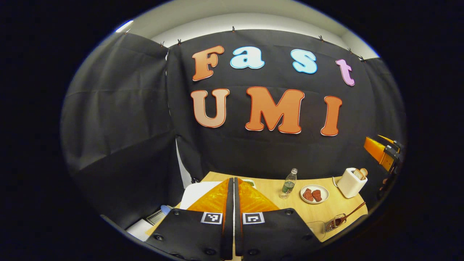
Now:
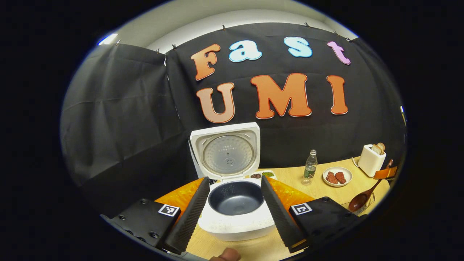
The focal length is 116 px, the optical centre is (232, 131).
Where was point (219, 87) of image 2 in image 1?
[214, 92]
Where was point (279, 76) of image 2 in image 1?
[276, 90]
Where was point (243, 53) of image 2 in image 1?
[245, 59]
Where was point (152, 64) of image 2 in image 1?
[153, 57]
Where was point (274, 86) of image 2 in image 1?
[269, 99]
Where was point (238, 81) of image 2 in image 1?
[234, 88]
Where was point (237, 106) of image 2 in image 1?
[229, 113]
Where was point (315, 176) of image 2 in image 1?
[293, 191]
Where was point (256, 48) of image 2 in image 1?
[260, 56]
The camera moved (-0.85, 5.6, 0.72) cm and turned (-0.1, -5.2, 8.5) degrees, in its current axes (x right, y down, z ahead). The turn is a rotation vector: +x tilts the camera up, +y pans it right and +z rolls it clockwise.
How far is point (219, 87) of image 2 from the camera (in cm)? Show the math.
In image 1: (214, 92)
Lens distortion: too large to triangulate
Depth by eye ≈ 77.3 cm
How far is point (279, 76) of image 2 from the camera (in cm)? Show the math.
In image 1: (276, 90)
Lens distortion: too large to triangulate
Depth by eye ≈ 58.1 cm
